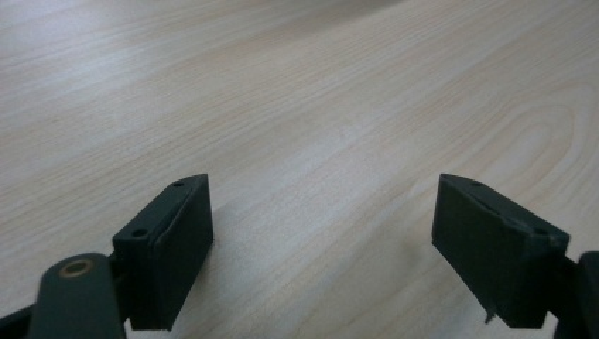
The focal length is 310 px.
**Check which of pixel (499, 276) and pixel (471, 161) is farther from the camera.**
pixel (471, 161)

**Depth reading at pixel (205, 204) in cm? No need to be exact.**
8 centimeters

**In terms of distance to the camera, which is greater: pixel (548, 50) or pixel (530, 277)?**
pixel (548, 50)

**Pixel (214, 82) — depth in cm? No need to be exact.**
14 centimeters

